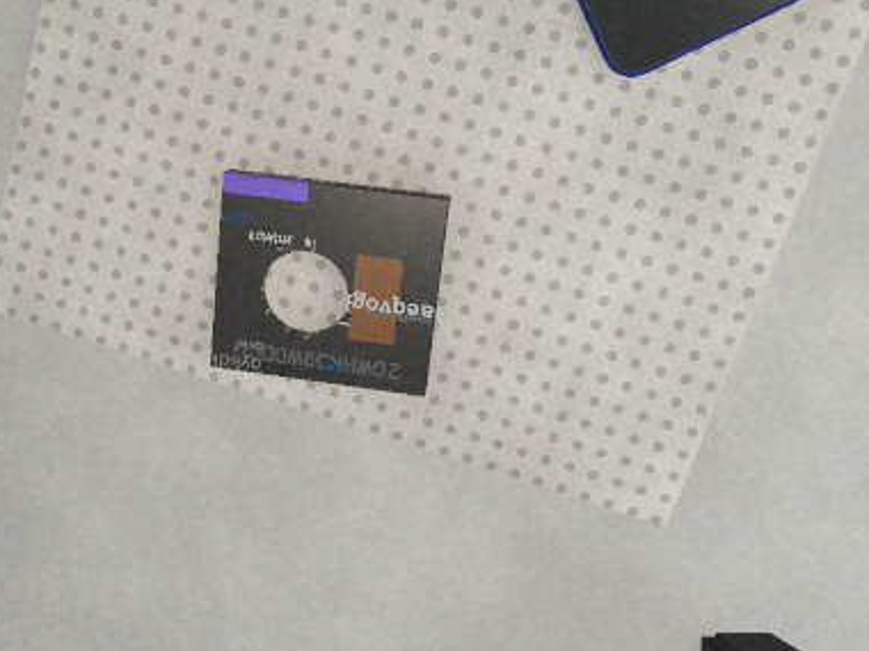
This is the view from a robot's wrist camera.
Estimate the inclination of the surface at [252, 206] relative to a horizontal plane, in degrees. 0
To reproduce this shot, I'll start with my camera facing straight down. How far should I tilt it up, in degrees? 17
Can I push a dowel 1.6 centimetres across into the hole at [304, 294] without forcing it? yes
